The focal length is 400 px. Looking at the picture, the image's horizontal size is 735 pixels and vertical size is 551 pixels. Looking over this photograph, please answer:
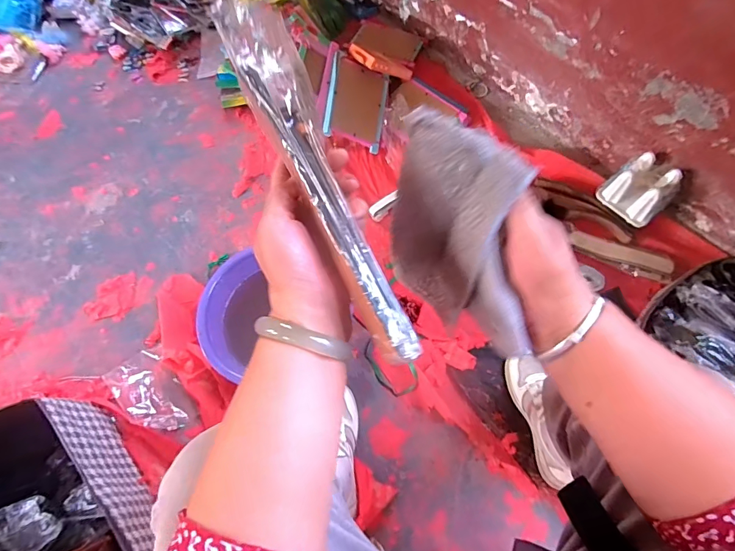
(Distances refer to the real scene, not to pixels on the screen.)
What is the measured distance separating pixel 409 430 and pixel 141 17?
4.695 feet

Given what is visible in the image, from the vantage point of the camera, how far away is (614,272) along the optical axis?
85.7 cm

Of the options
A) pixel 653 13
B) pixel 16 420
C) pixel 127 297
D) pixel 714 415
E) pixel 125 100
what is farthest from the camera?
pixel 125 100

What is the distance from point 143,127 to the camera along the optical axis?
118.0cm

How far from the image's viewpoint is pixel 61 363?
2.883ft

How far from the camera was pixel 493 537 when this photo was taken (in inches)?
27.17

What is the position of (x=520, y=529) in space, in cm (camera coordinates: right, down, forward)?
(25.6, 42.3, 68.7)

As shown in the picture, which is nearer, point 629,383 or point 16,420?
point 629,383

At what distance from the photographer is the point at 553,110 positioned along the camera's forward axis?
100.9 cm

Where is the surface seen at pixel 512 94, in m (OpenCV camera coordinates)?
(0.400, -0.496, 1.084)

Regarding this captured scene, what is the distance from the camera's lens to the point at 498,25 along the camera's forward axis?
0.982 metres

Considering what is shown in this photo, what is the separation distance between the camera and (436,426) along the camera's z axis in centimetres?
79.1

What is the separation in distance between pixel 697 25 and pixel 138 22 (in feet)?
4.795

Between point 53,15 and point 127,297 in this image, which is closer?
point 127,297

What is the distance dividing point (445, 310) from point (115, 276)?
2.920 feet

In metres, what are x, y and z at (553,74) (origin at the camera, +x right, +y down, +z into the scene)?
(0.448, -0.485, 0.948)

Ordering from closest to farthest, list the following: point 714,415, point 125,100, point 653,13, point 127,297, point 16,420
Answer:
1. point 714,415
2. point 653,13
3. point 16,420
4. point 127,297
5. point 125,100

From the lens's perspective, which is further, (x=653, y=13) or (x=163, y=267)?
(x=163, y=267)

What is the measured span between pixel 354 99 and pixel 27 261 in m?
0.887

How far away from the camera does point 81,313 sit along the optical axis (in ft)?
3.039

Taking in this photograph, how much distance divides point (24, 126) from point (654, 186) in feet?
5.469

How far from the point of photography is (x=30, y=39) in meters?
1.300

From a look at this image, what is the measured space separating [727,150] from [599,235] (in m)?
0.270
